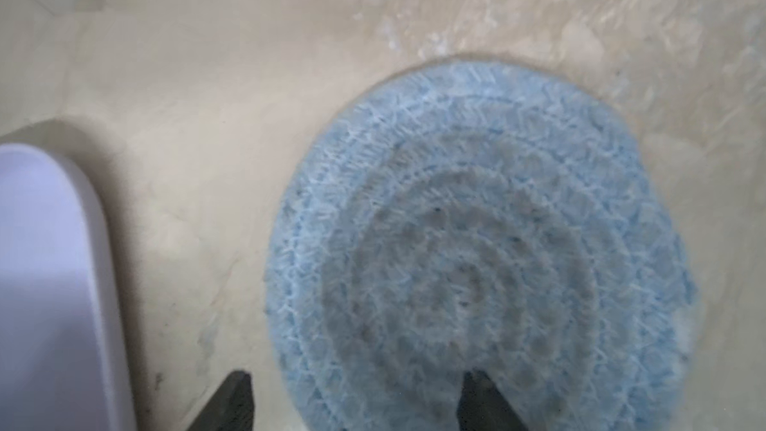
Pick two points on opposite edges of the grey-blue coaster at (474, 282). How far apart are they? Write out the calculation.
Real size ≈ 10.5 cm
Opposite edges: (276, 358), (678, 234)
Size in pixels = √((678 − 276)² + (358 − 234)²) = 421 px
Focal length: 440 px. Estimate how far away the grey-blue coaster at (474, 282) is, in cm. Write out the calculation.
Distance = focal length × real size / size in pixels = 440 × 10.5 / 421 = 11.0 cm
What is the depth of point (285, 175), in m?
0.13
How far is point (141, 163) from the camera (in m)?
0.15
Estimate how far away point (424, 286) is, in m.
0.11
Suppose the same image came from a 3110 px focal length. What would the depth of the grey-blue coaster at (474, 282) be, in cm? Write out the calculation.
Distance = focal length × real size / size in pixels = 3110 × 10.5 / 421 = 77.6 cm
